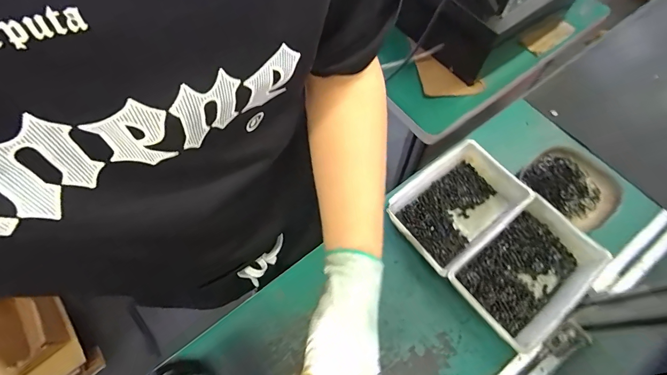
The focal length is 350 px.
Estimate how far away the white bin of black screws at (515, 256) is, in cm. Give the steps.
Edges: (485, 321), (581, 232)
Actual span ≈ 19.3 cm
Span in pixels = √((581 - 485)² + (321 - 232)²) = 131 px
Depth = focal length × actual span / span in pixels = 350 × 19.3 / 131 = 51.6 cm
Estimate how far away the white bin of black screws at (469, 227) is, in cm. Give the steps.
Edges: (413, 245), (502, 165)
Actual span ≈ 19.4 cm
Span in pixels = √((502 - 413)² + (245 - 165)²) = 120 px
Depth = focal length × actual span / span in pixels = 350 × 19.4 / 120 = 56.6 cm
